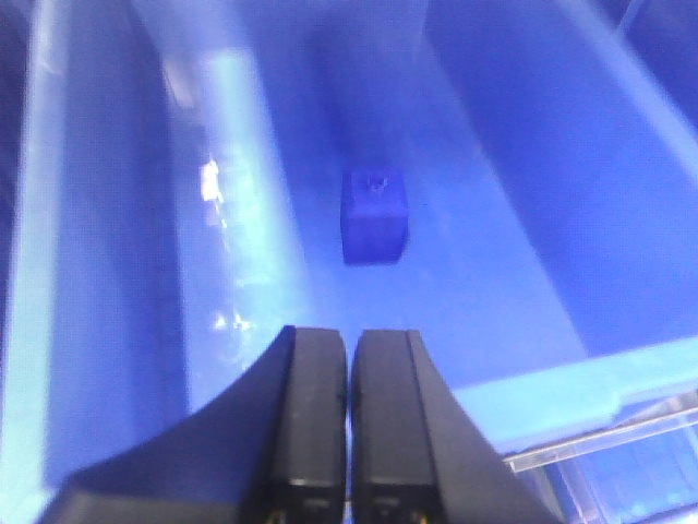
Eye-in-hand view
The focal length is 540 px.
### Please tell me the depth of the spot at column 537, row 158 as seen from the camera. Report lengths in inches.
Depth: 16.5 inches.

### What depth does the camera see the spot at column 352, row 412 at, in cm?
9.4 centimeters from the camera.

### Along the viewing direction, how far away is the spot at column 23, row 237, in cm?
It's 24.9 centimeters away.

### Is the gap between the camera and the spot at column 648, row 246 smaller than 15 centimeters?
no

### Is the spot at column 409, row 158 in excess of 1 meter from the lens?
no

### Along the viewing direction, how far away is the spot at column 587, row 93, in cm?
35.1 centimeters or so.

